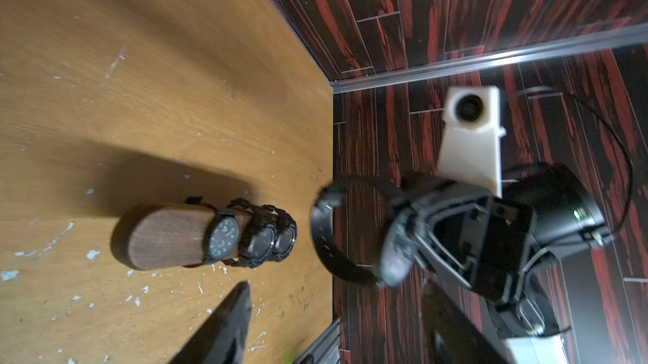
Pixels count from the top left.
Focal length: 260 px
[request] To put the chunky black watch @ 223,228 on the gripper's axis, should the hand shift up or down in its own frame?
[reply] Shift down.
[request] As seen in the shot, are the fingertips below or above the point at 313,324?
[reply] The fingertips appear above the point at 313,324 in the shot.
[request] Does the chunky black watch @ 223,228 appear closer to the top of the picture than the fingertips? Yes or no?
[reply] Yes.
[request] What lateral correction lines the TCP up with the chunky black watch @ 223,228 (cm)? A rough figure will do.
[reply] Estimate: 11 cm left.
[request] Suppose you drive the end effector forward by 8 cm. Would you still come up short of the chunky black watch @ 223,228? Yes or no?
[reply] Yes.
